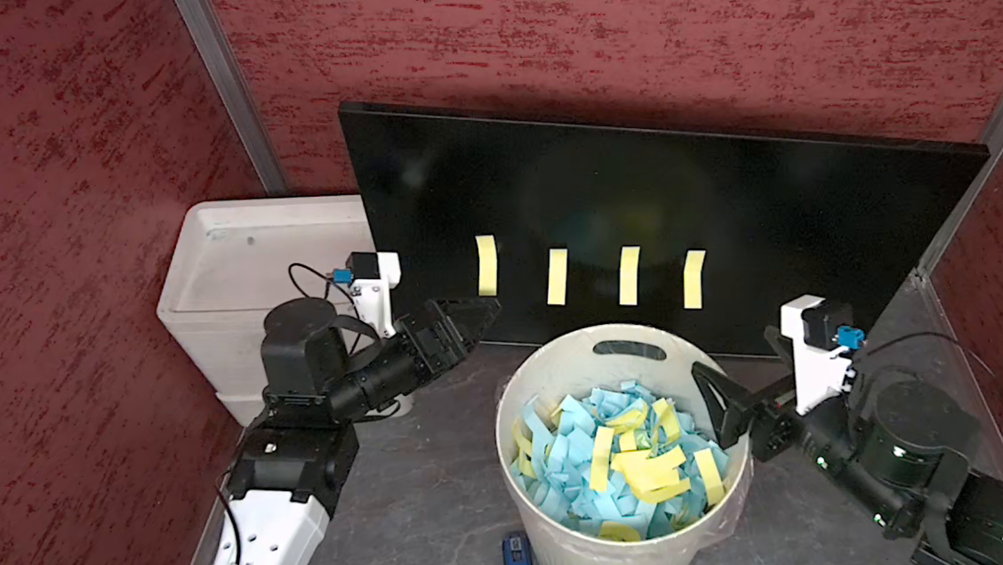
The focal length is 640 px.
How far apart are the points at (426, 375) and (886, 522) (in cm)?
41.3
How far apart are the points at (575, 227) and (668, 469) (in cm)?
40.3
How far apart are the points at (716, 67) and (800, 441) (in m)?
0.645
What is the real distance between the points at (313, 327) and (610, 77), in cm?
64.3
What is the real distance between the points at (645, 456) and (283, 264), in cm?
42.6
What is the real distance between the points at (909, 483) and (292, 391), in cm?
47.2
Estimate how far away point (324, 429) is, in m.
0.554
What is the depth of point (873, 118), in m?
1.041
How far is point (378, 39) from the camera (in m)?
0.938
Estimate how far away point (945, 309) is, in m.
1.219
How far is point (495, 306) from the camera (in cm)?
65.7
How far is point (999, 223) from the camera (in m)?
1.068
